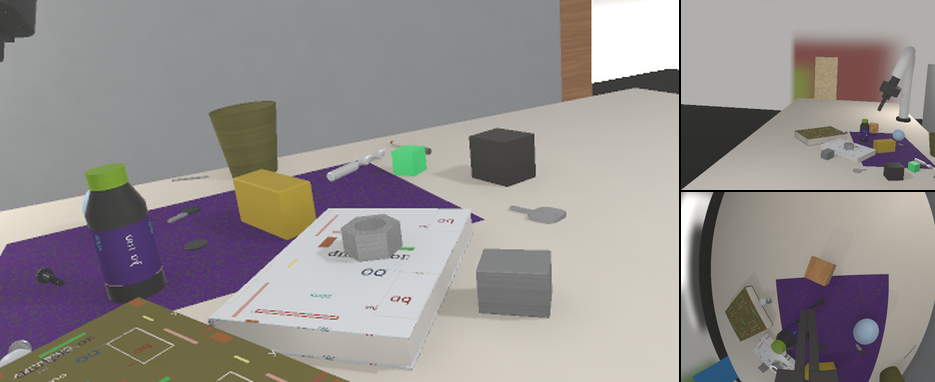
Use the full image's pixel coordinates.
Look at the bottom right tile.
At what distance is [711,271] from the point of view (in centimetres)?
46.2

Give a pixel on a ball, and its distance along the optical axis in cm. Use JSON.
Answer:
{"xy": [866, 331], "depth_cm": 18.2}

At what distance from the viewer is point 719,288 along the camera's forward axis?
43.8 centimetres

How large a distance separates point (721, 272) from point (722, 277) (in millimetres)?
24

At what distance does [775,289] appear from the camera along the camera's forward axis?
305 mm

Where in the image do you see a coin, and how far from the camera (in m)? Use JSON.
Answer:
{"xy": [821, 347], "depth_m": 0.276}

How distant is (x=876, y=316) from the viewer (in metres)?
0.219

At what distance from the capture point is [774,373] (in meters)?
0.382

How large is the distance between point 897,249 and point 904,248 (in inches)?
0.76

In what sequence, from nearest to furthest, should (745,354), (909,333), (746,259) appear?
(909,333), (746,259), (745,354)

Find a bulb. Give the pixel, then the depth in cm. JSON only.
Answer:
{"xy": [765, 301], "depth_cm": 30.1}

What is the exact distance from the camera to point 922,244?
15.3 cm

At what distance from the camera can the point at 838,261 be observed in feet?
0.775

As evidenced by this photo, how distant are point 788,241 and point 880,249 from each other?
0.220m

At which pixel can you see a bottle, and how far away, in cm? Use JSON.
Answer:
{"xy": [786, 338], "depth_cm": 21.4}

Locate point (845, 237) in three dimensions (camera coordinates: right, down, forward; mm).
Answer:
(82, -110, 223)

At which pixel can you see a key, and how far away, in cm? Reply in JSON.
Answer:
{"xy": [861, 350], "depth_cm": 23.7}

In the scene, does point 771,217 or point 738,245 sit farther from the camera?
point 738,245

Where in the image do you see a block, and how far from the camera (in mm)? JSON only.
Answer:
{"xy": [820, 271], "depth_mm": 208}

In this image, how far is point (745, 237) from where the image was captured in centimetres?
32.9

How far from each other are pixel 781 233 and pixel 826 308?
0.227 metres

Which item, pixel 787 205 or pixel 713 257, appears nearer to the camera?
pixel 787 205

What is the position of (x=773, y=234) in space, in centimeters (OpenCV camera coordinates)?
(-9.9, -15.0, 28.6)
